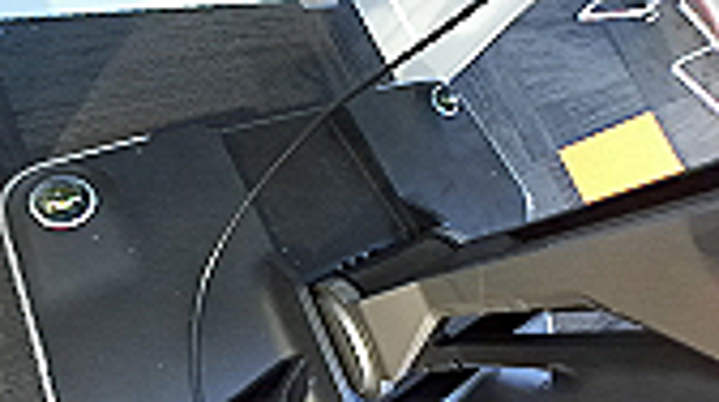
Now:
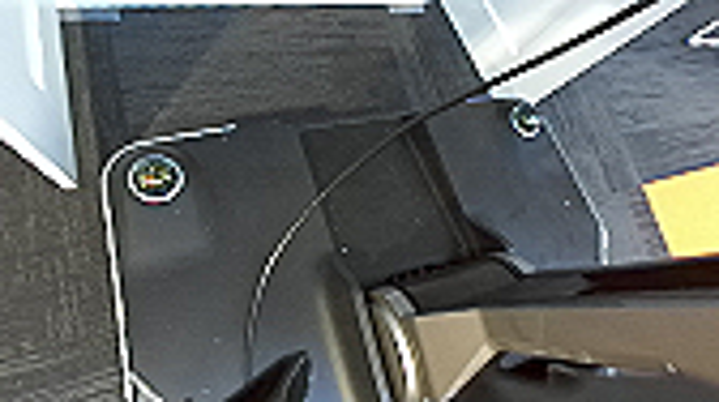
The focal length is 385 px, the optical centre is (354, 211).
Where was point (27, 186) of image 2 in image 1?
out of view
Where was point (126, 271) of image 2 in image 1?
[40, 310]
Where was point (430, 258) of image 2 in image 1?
[372, 245]
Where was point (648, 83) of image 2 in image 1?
[550, 58]
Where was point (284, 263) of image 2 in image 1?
[221, 271]
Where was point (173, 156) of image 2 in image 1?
[80, 175]
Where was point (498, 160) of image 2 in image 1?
[424, 141]
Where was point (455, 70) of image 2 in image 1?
[375, 60]
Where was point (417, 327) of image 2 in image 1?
[362, 310]
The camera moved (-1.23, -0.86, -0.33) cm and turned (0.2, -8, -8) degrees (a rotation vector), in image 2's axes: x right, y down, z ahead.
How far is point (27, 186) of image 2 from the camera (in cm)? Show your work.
Match in image 1: out of view, so can't triangulate
Depth by eye ≈ 60.3 cm
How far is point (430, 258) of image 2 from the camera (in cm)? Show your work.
Match in image 1: (372, 245)
Lens distortion: small
Without the rotation = (372, 245) rotated by (-0.2, 8, 8) degrees = (421, 253)
Parallax in x = 421 − 430 = -9 px, too small to triangulate
Depth by eye ≈ 51.4 cm
